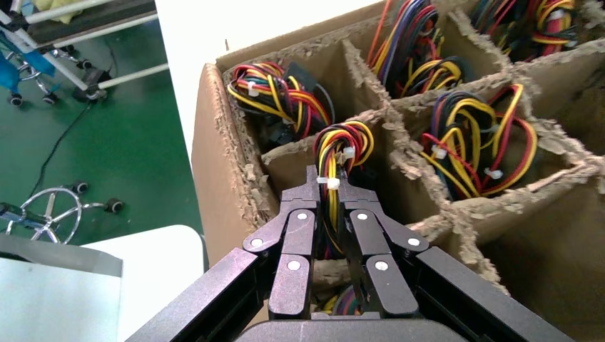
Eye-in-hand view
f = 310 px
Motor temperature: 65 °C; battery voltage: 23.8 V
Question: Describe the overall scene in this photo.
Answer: A black gripper reaches into a worn cardboard box split into compartments, which hold bundles of multicoloured cables. White surfaces sit beside the box, and wheeled furniture bases stand on the floor beyond.

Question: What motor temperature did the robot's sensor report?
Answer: The motor temperature sensor reported 65 °C.

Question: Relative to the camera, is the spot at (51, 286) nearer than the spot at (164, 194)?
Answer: yes

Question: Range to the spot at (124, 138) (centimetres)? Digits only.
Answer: 151.4

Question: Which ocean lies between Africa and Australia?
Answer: The Indian Ocean lies between Africa and Australia.

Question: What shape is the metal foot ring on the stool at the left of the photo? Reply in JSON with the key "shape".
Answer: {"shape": "circular"}

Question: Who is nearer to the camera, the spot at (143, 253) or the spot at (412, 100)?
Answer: spot at (412, 100)

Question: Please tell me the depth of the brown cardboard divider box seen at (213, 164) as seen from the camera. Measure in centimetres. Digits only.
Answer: 21.4

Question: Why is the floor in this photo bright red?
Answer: The floor isn't red; it is green.

